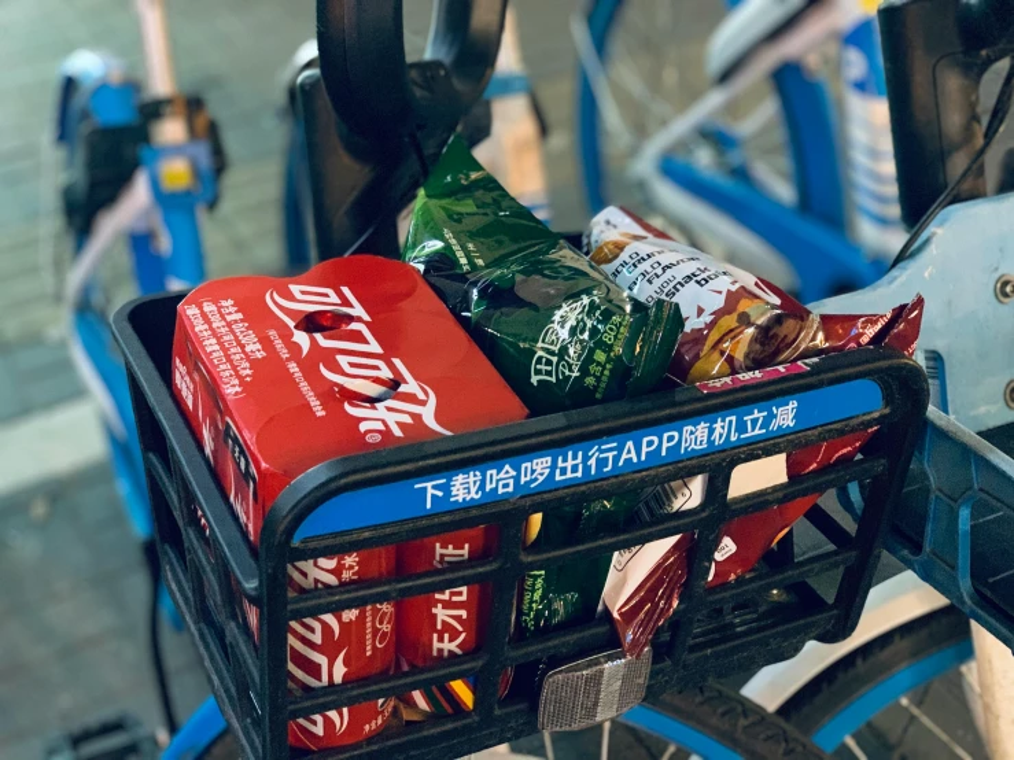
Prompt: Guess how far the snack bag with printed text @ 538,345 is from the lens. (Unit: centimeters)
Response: Depth: 77.3 centimeters.

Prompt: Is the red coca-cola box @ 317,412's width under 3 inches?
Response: Nope

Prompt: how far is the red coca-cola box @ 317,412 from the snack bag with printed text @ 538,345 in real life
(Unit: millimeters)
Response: It's about 98 millimeters.

